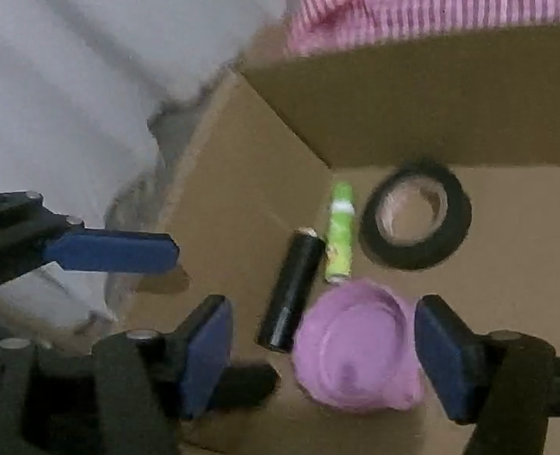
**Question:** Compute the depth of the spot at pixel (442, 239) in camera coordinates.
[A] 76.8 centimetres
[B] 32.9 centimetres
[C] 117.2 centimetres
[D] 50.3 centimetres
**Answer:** [B]

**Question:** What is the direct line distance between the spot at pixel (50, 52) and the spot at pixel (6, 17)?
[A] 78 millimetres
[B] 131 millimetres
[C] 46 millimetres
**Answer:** [B]

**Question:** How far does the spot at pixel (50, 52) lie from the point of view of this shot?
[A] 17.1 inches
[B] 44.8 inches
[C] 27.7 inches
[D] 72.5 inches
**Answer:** [B]

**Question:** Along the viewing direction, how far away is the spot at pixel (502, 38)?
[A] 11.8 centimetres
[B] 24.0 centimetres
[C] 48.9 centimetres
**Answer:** [B]

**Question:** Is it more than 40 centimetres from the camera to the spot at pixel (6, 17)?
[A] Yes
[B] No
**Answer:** [A]

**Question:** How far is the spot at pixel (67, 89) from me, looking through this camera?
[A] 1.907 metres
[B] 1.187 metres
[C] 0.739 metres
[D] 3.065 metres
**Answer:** [B]

